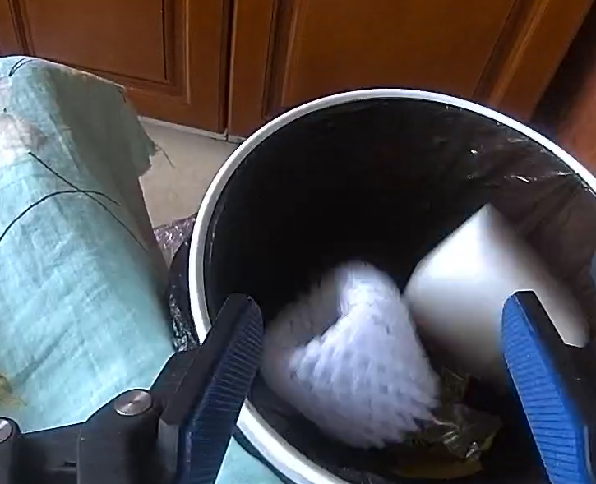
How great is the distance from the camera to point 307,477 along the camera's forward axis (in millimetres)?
151

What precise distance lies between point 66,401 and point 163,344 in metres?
0.045

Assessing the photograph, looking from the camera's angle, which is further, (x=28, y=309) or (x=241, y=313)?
(x=28, y=309)

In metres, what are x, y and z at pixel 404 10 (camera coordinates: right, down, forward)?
(0.113, -0.253, 0.519)

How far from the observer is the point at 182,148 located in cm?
76.8

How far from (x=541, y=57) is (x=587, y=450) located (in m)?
0.578

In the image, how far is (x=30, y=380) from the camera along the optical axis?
17.3 centimetres

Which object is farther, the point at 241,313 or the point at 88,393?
the point at 88,393

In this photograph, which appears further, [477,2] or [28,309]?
[477,2]

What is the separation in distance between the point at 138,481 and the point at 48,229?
6.47 inches

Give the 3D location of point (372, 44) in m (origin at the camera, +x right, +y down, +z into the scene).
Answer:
(0.083, -0.227, 0.565)

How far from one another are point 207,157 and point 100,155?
496 mm

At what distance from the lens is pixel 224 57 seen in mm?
622

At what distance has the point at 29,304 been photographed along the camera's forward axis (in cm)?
18.8

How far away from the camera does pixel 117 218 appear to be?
9.39 inches

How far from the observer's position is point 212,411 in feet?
0.290

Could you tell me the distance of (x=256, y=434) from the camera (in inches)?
6.23

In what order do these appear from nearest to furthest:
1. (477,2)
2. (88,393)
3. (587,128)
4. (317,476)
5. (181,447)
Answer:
1. (181,447)
2. (317,476)
3. (88,393)
4. (477,2)
5. (587,128)

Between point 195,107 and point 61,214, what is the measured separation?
521mm

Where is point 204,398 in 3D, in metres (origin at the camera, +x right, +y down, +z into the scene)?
(-0.017, 0.027, 0.087)

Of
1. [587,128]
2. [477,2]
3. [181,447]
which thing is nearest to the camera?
[181,447]

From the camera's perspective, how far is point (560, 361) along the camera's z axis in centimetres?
8.8

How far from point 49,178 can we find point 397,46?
45.7 cm
